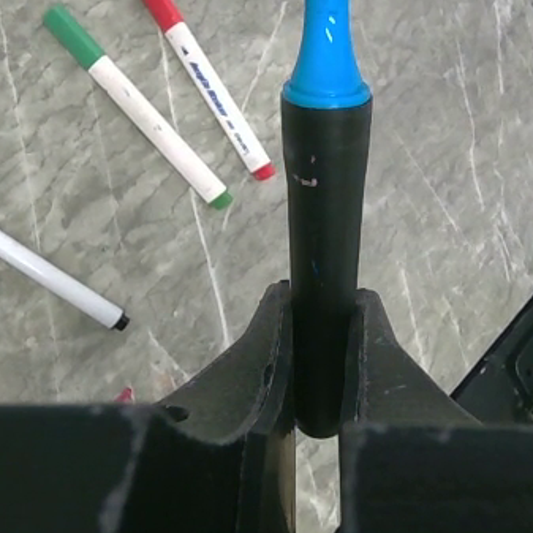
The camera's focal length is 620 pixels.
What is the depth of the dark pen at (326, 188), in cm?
11.4
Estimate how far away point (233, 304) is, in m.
0.32
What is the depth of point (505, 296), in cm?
44.9
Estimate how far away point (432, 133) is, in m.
0.43
